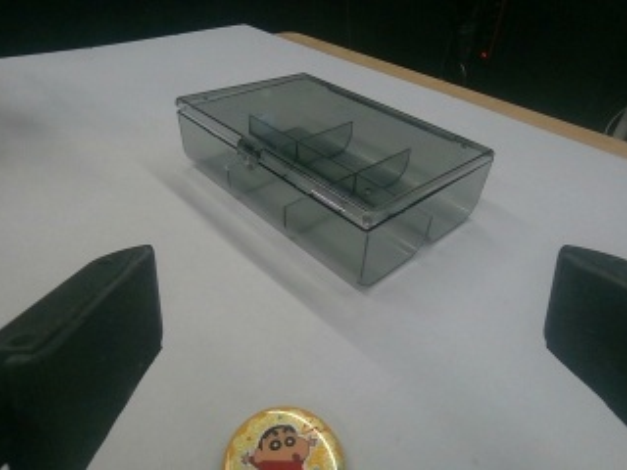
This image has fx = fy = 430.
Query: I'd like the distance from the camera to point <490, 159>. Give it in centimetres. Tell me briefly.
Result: The camera is 26.7 centimeters from point <490, 159>.
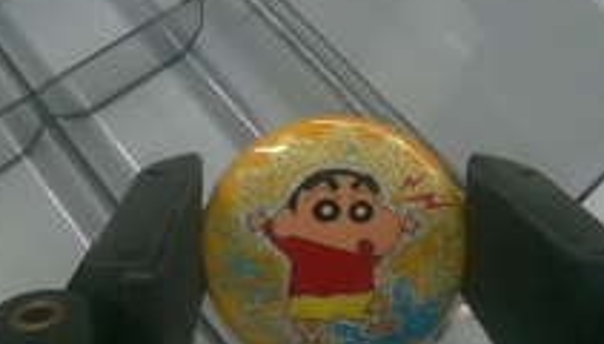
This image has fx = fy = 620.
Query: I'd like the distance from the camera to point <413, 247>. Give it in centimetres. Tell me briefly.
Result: The camera is 8.6 centimeters from point <413, 247>.
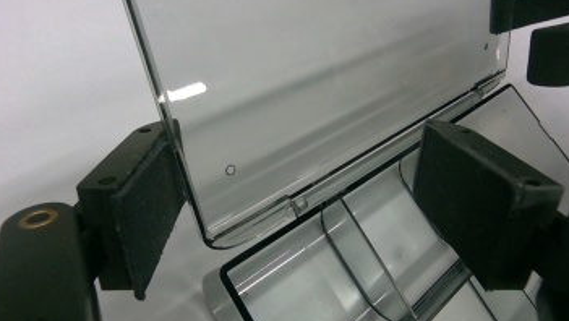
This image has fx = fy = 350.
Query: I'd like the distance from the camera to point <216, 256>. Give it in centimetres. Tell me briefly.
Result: The camera is 14.2 centimeters from point <216, 256>.
